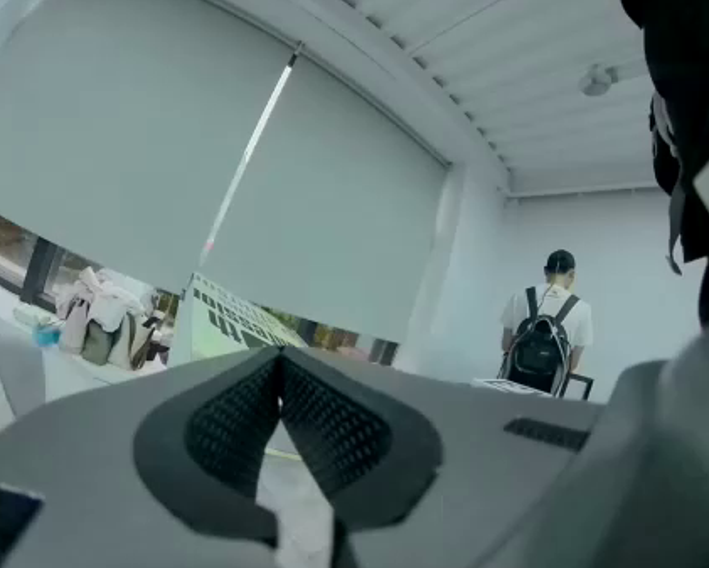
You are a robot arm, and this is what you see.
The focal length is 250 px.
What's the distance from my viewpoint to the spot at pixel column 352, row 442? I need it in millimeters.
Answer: 77
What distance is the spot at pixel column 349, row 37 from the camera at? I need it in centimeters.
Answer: 80.1
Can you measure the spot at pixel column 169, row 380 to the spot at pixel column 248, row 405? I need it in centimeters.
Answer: 2.9
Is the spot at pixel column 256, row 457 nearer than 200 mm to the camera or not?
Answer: Yes
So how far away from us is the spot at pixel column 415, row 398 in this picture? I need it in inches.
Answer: 3.3
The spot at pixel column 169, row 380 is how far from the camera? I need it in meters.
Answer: 0.070
